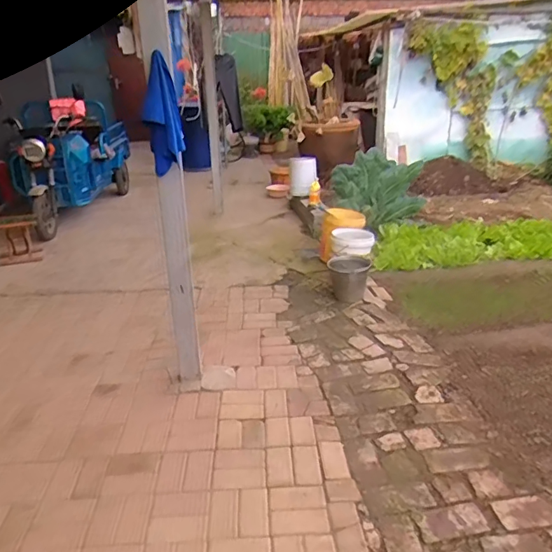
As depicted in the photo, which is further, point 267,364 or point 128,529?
point 267,364

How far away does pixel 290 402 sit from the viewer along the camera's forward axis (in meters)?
2.01

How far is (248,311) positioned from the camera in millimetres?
2685

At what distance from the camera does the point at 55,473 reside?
1.70 meters

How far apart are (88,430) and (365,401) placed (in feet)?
3.58

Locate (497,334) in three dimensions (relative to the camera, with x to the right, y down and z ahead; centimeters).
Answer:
(109.6, 29.1, 243.9)

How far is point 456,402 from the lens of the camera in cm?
201.5

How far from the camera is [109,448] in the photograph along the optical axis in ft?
5.83

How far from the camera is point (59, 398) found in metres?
2.07

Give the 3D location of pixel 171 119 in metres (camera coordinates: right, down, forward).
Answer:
(-0.353, -0.526, 1.663)

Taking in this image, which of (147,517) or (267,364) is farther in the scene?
(267,364)

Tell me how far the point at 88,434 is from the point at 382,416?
3.711ft

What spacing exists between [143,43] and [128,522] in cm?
152.3

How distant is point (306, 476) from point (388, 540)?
32.6cm

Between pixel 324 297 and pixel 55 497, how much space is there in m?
1.64

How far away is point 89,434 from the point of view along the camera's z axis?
1860 millimetres

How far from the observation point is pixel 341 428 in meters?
1.90

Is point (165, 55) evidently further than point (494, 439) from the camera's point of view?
No

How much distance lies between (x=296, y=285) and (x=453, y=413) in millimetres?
1199

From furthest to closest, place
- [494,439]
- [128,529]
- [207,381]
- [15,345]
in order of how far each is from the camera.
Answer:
[15,345]
[207,381]
[494,439]
[128,529]

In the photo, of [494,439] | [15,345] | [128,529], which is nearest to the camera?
[128,529]

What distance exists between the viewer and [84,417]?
195.8 cm

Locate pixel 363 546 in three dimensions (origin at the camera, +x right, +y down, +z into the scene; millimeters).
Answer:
(261, 807, 1471)
